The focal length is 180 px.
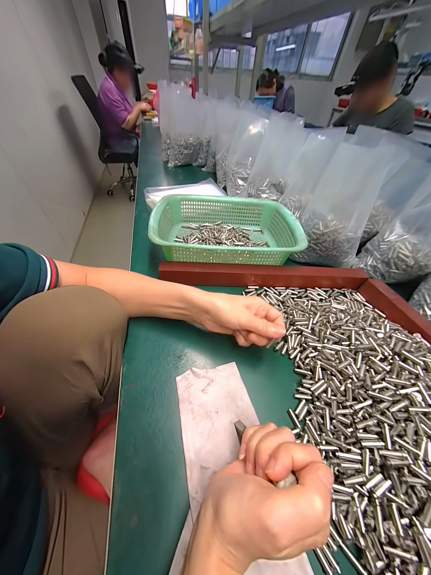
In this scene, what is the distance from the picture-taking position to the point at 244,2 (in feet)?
2.06

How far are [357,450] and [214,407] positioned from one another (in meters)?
0.15

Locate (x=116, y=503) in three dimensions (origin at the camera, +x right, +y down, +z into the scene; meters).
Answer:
(-0.090, 0.195, 0.167)

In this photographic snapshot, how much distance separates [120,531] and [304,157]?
624mm

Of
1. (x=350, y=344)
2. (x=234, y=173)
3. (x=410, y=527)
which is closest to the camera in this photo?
(x=410, y=527)

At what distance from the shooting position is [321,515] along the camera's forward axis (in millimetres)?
102

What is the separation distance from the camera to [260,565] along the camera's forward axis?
5.90 inches

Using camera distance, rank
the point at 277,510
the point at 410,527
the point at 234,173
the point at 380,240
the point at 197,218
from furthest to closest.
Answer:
1. the point at 234,173
2. the point at 197,218
3. the point at 380,240
4. the point at 410,527
5. the point at 277,510

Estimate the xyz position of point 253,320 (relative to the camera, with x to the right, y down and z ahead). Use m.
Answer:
(0.047, 0.040, 0.227)

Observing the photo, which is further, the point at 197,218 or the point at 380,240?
the point at 197,218

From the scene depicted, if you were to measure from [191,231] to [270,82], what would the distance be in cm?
201.1

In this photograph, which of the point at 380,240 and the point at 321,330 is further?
the point at 380,240

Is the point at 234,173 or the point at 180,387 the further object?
the point at 234,173

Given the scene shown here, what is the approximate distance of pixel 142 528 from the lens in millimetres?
161

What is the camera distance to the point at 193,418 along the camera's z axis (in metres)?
0.21

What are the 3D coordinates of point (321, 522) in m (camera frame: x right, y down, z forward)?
(0.058, 0.129, 0.102)

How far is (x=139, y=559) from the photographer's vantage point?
0.15 metres

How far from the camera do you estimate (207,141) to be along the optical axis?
2.459 feet

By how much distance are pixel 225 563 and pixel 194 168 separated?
3.316ft

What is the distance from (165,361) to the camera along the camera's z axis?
10.09 inches

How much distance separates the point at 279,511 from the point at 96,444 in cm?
40.5

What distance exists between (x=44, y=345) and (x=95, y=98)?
2.19 meters

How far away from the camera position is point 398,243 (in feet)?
1.16
